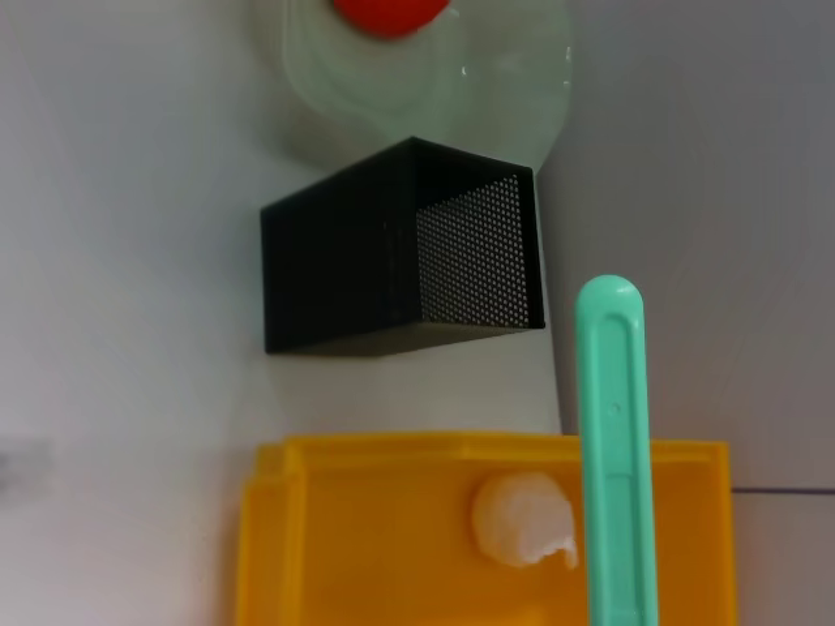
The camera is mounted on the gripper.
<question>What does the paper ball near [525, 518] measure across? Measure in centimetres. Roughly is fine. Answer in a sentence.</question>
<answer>From the image, the width of the paper ball near [525, 518] is estimated at 6 centimetres.</answer>
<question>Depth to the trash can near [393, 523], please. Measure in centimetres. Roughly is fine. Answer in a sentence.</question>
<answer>The range from the camera to the trash can near [393, 523] is 40 centimetres.</answer>
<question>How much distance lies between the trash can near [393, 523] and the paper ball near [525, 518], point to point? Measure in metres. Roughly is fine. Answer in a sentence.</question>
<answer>Measured in 3D, the distance from the trash can near [393, 523] to the paper ball near [525, 518] is 0.07 metres.</answer>
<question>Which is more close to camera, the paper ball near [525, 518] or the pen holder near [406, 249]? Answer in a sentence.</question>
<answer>Comparing how far the paper ball near [525, 518] and the pen holder near [406, 249] are from the camera, the nearer is the pen holder.</answer>
